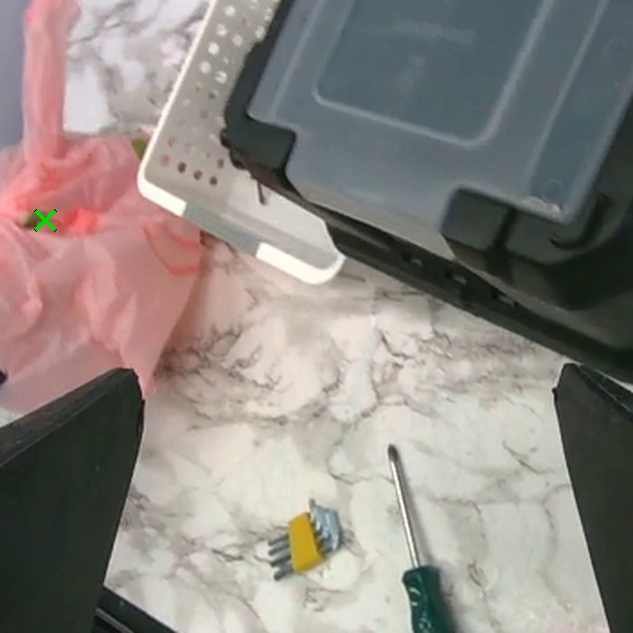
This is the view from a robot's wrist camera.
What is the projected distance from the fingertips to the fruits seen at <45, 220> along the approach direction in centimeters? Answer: about 29.5 cm
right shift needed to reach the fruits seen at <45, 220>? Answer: no
